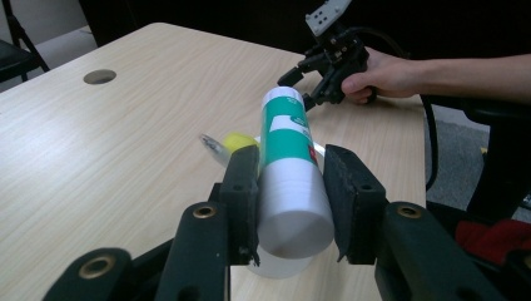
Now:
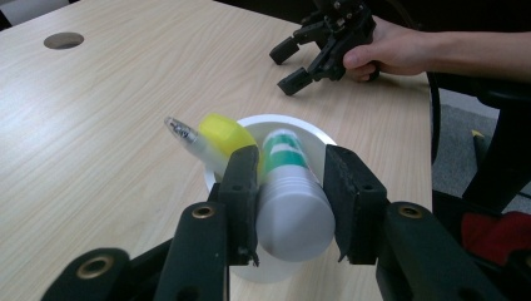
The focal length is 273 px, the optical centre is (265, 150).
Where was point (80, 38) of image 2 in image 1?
[113, 74]
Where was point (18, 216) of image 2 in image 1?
[69, 223]
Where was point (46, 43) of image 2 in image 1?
[85, 79]
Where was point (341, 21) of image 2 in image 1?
[338, 53]
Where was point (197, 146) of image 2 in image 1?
[222, 156]
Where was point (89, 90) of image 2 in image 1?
[122, 118]
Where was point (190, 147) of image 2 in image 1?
[217, 156]
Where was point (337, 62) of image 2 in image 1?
[336, 88]
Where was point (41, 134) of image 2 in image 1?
[85, 156]
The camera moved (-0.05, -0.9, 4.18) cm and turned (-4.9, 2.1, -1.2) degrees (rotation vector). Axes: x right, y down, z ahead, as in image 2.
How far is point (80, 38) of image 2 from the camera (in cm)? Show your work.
Same point in image 1: (113, 74)
Lens distortion: small
With the camera's turn undone = (113, 74) rotated by (4.9, -2.1, 1.2) degrees = (97, 43)
Parallax in x = 97 - 80 = 17 px
Pixels from centre = 97 - 265 = -168 px
Depth = (focal length · move right - pixels from centre · move ahead) / parallax = (273 · (-0.05) - (-168) · 4.18) / 17 = (-13.65 - (-702.24)) / 17 = 688.59 / 17 = 40.5 cm
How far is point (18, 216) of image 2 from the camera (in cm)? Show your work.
Same point in image 1: (69, 223)
Lens distortion: small
With the camera's turn undone = (69, 223) rotated by (4.9, -2.1, 1.2) degrees = (56, 196)
Parallax in x = 56 - 18 = 38 px
Pixels from centre = 56 - 265 = -209 px
Depth = (focal length · move right - pixels from centre · move ahead) / parallax = (273 · (-0.05) - (-209) · 4.18) / 38 = (-13.65 - (-873.62)) / 38 = 859.97 / 38 = 22.6 cm
